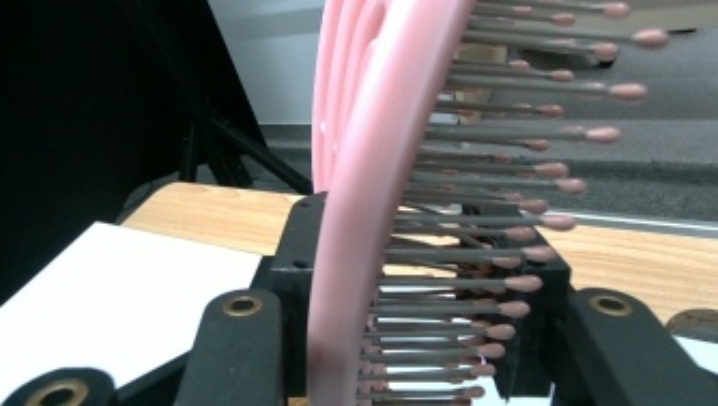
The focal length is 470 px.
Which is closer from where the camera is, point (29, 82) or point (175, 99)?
point (29, 82)

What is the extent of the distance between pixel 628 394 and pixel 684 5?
50.66 inches

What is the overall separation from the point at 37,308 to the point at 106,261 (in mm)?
68

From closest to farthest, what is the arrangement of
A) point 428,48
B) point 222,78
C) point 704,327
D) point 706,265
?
1. point 428,48
2. point 704,327
3. point 706,265
4. point 222,78

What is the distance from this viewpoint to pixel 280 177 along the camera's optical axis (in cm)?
150.9

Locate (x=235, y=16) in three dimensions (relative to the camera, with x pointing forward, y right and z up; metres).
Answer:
(1.475, -0.392, 0.594)

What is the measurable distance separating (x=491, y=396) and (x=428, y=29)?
0.798ft

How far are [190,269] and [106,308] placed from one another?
0.075 metres

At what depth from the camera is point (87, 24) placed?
48.36 inches

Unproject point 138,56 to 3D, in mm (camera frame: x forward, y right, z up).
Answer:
(1365, -647, 430)

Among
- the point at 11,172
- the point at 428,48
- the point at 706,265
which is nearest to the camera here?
the point at 428,48

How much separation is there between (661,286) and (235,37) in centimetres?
149.7

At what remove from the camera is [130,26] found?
1.314 metres

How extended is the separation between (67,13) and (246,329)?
142.7 cm

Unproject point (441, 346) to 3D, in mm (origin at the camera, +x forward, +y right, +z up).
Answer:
(84, 15, -26)

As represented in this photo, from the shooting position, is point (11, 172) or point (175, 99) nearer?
point (11, 172)

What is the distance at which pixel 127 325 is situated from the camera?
0.371 metres

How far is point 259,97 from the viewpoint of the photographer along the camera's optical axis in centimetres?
167.0

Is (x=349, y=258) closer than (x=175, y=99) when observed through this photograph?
Yes

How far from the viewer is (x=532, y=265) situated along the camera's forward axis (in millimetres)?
80

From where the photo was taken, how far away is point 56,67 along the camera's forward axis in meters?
1.190

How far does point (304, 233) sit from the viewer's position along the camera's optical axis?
95mm

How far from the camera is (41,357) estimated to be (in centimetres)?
36.6
